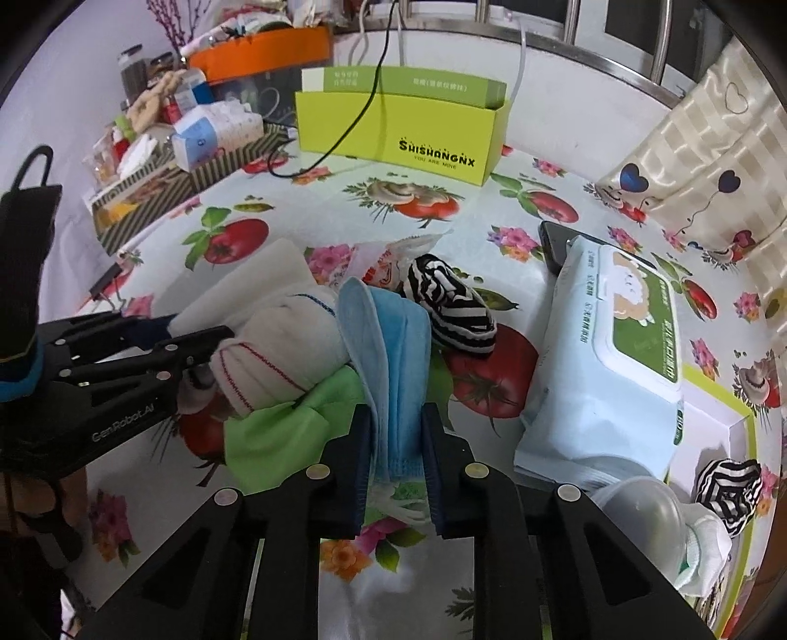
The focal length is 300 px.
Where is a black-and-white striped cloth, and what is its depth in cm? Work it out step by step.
Pixel: (463, 323)
Endpoints: (415, 259), (484, 355)
Apparent span = sqrt((484 - 415)**2 + (355 - 259)**2) = 118 px
Actual span ~ 7.0 cm
Distance = focal length * actual span / apparent span = 300 * 7.0 / 118 = 17.8 cm
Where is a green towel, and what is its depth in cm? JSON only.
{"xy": [271, 443], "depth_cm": 12.5}
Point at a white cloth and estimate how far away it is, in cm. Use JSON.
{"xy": [288, 347], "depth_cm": 13.2}
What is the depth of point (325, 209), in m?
0.270
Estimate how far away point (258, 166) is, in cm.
34.0
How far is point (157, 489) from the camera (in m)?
0.121
